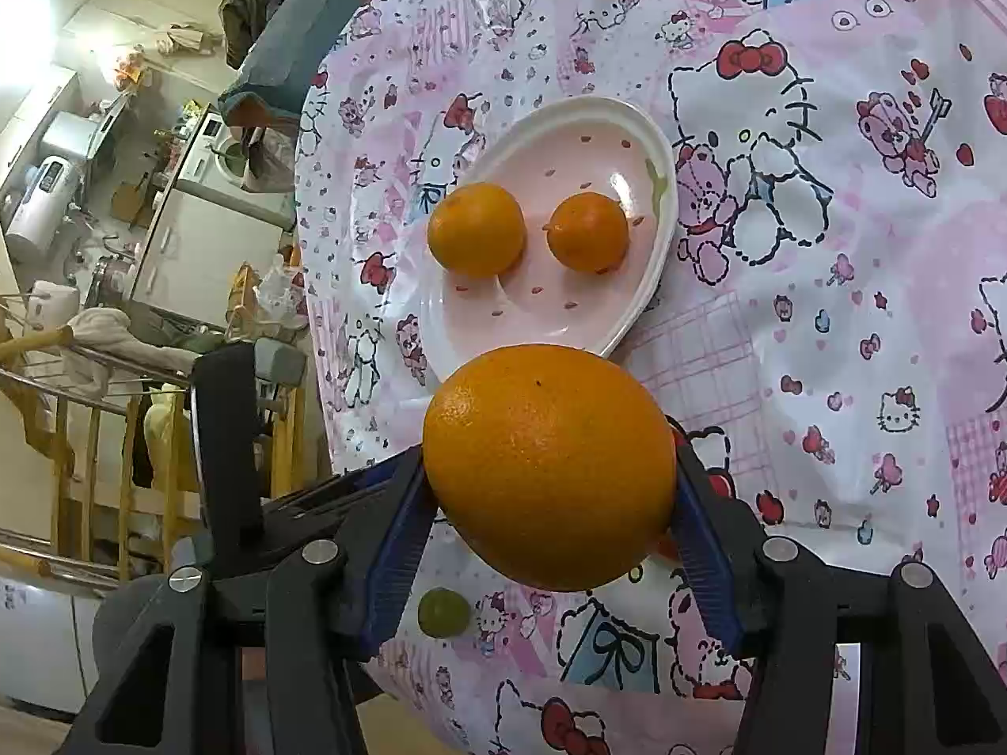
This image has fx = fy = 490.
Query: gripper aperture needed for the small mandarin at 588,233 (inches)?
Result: 1.8
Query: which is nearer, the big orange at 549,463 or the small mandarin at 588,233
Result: big orange
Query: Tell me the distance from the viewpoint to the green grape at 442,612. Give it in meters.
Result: 0.239
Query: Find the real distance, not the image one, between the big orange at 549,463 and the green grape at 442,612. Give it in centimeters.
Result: 20.9
